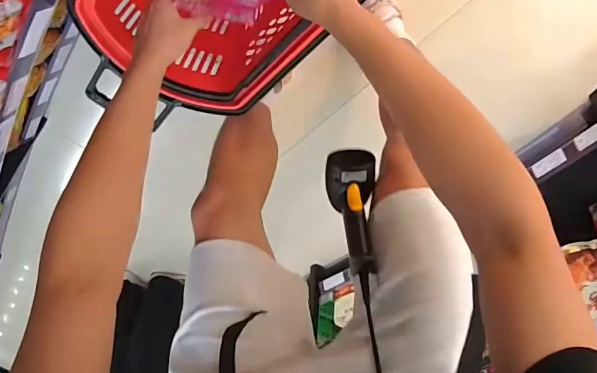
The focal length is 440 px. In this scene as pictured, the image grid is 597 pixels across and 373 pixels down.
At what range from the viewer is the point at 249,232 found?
2.143 feet

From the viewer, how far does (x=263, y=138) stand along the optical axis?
2.646 feet

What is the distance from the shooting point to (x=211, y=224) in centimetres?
63.0

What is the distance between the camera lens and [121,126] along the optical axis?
15.57 inches

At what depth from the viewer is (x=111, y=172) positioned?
0.37m

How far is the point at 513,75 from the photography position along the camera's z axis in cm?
96.6

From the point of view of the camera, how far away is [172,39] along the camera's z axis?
0.47 m

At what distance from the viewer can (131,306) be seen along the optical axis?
5.306 ft
